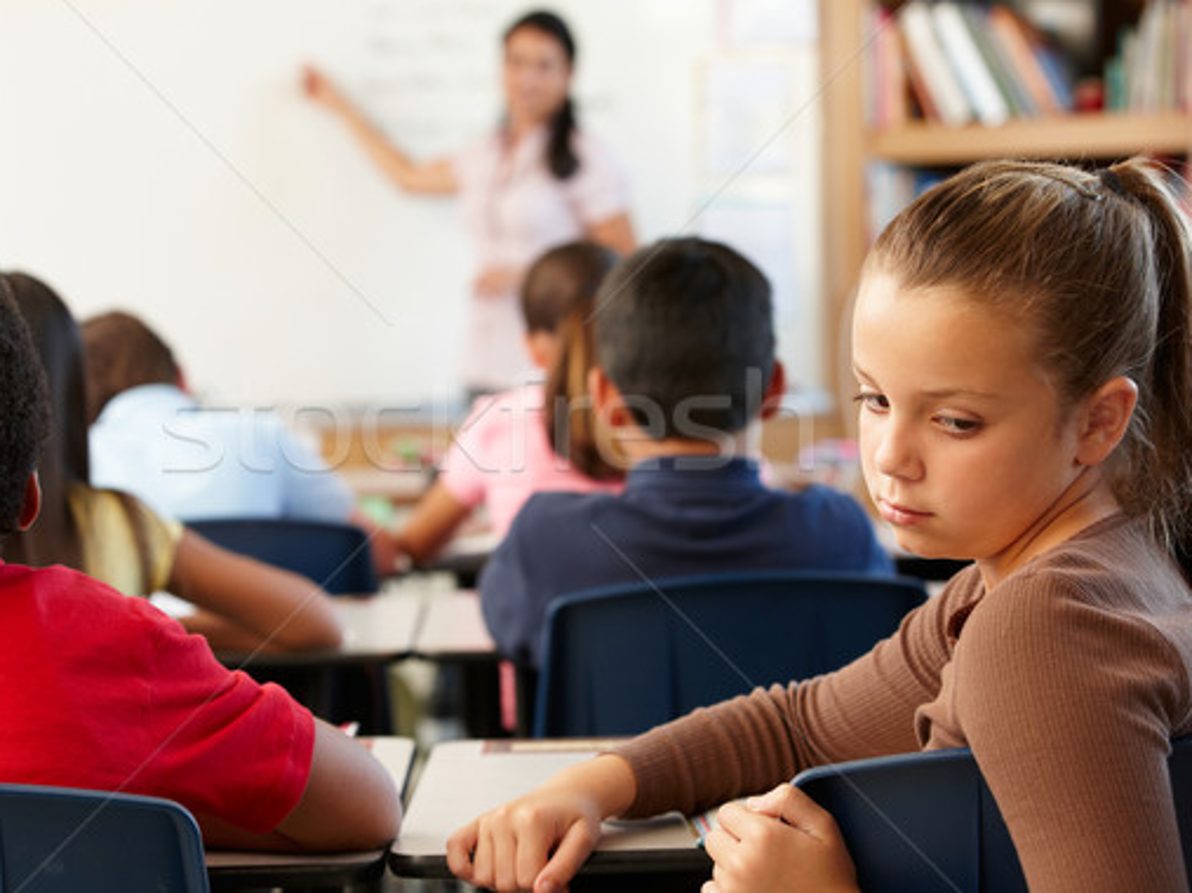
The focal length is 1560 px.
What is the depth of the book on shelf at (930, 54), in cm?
441.8
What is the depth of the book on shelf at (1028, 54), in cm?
434.8
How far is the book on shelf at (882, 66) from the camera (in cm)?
453.1
